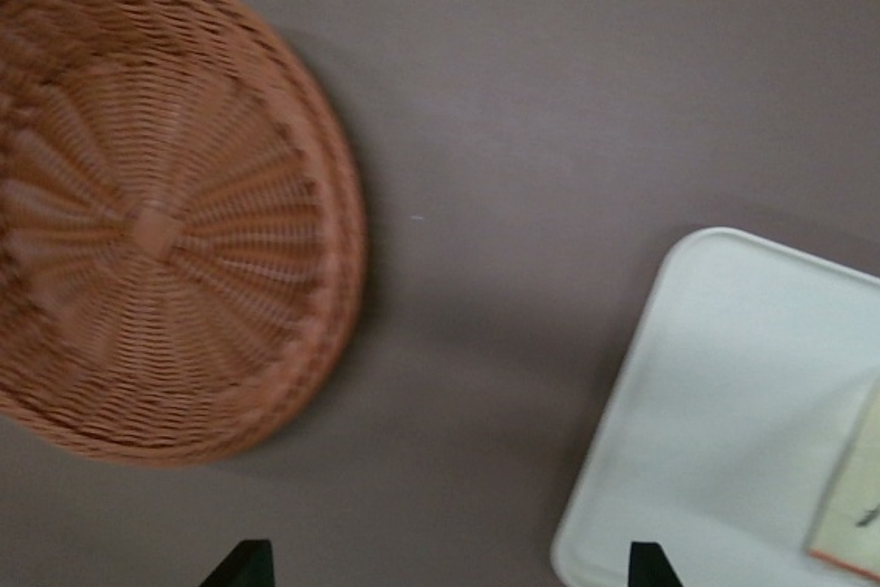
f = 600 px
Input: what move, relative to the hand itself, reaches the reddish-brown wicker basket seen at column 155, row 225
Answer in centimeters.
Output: left by 20.9 cm, up by 9.8 cm, forward by 24.3 cm
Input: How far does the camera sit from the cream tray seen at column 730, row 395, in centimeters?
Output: 39.0 cm
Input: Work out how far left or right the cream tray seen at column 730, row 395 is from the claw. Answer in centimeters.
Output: right by 16.2 cm
